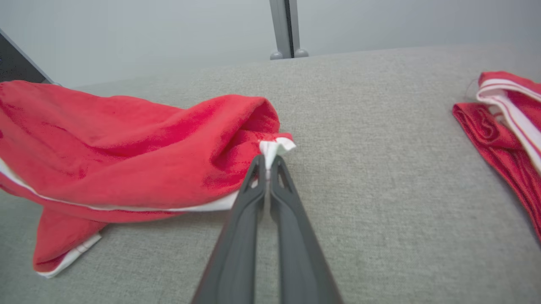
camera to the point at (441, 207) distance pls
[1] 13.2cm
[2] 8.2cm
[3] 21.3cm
[1]
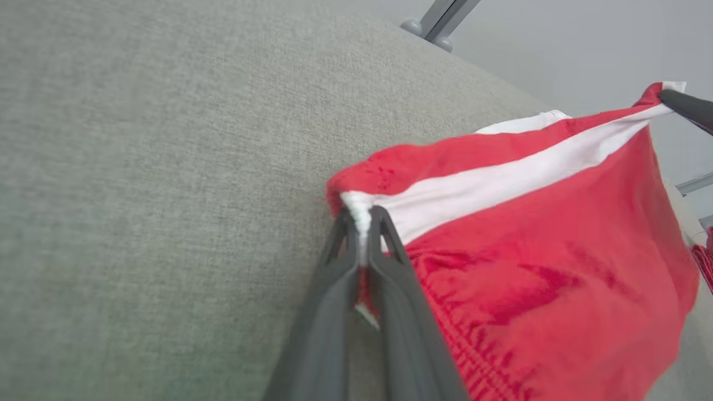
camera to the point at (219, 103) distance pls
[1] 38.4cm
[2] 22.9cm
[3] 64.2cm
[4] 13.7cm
[4]
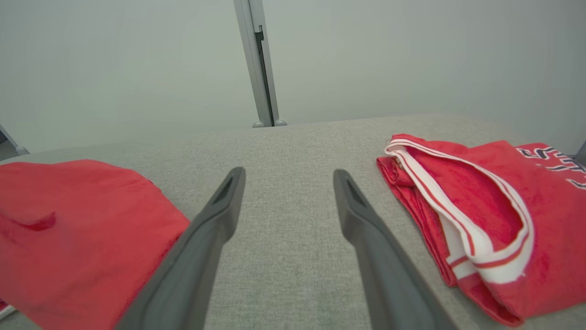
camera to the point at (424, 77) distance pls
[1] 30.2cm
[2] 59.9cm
[2]
